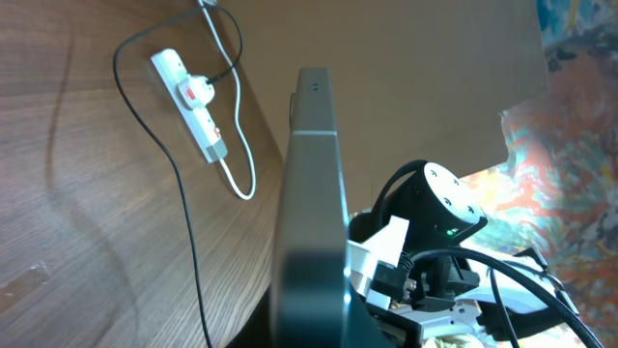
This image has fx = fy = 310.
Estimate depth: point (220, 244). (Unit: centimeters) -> 52.5
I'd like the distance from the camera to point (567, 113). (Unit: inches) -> 88.3
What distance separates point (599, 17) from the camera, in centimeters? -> 206.8
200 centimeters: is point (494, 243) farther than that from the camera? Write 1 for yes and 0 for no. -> 1
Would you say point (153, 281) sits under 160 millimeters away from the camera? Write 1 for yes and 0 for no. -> 0
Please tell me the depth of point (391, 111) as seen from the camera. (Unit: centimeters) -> 90.4
